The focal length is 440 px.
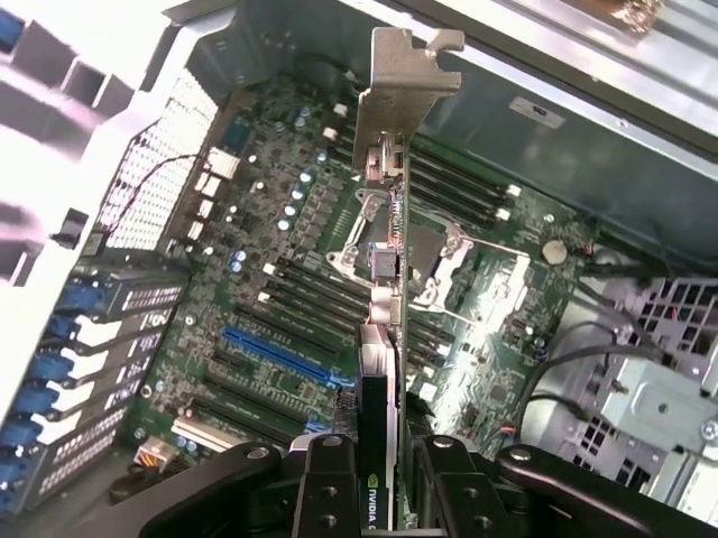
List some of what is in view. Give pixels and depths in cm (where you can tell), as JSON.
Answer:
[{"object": "motherboard", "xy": [281, 224], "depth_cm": 34.6}, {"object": "processor socket", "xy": [443, 263], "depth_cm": 35.0}, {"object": "gpu", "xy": [378, 371], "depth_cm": 13.8}, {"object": "bracket", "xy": [399, 96]}]

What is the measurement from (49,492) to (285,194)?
0.836 feet

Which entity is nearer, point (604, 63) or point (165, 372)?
point (165, 372)

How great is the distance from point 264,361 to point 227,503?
272 mm

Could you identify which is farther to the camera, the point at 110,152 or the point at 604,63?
the point at 604,63

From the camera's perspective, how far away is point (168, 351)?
355 millimetres

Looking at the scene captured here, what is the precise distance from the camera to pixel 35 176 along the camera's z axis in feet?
1.198

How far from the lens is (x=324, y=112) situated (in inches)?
13.87

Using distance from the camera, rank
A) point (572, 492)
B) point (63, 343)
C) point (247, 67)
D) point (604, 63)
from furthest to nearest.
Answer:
point (604, 63), point (247, 67), point (63, 343), point (572, 492)

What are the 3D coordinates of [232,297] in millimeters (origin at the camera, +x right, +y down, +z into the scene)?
(-101, 19, 355)

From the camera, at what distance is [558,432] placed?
37.6 centimetres

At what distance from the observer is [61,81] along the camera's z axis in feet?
1.204

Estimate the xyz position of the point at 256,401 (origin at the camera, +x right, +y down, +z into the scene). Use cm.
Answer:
(-8.1, 10.1, 34.9)

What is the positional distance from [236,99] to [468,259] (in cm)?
21.6

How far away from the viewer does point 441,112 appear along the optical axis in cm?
30.3

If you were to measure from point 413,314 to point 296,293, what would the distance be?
9.5cm

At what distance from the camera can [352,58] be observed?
0.917 feet

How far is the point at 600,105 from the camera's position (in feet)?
0.681
